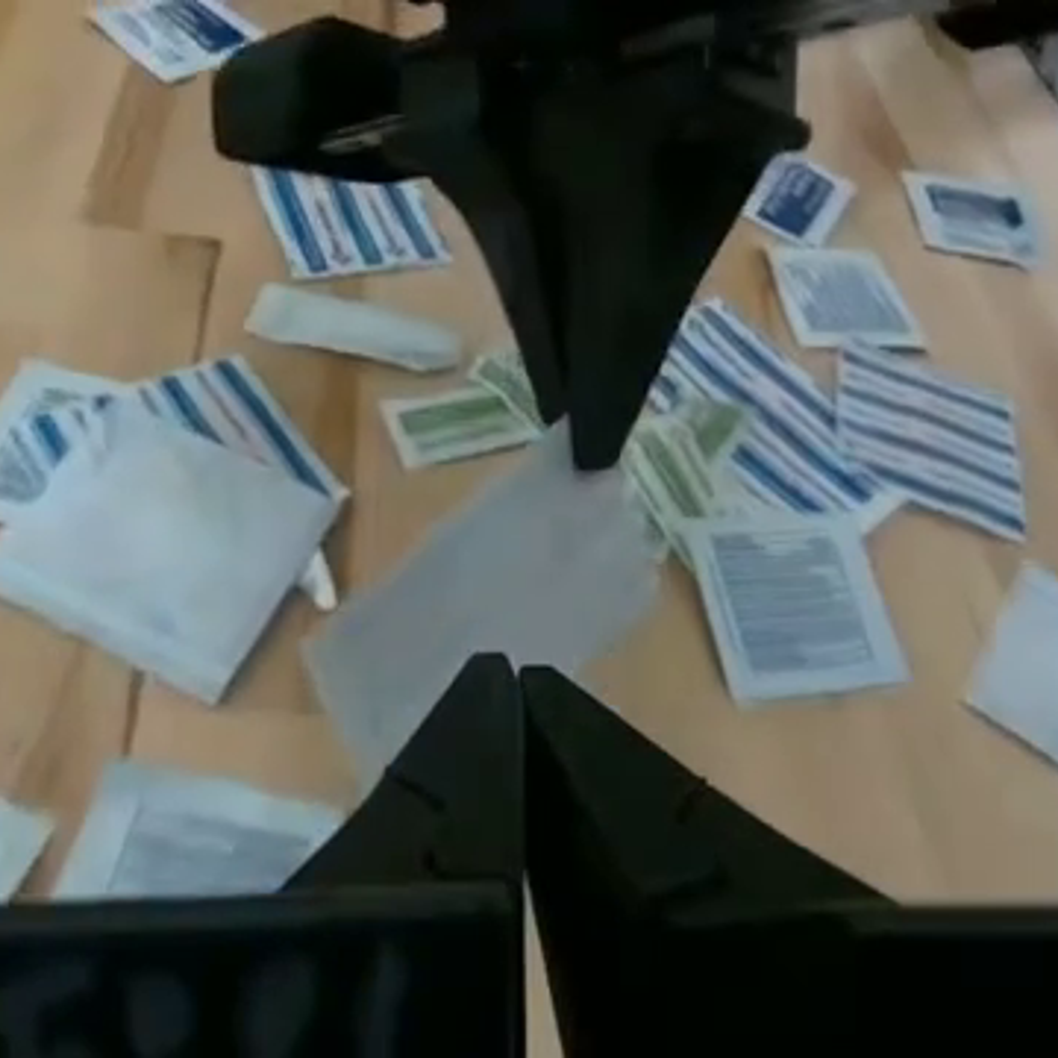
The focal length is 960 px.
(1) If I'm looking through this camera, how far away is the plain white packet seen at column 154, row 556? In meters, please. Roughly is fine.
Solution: 0.22
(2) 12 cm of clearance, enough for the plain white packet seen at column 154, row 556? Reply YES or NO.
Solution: YES.
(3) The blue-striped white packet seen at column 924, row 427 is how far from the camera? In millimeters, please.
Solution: 289
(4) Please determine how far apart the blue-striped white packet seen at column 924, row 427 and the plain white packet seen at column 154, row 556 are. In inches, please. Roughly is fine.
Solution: 9
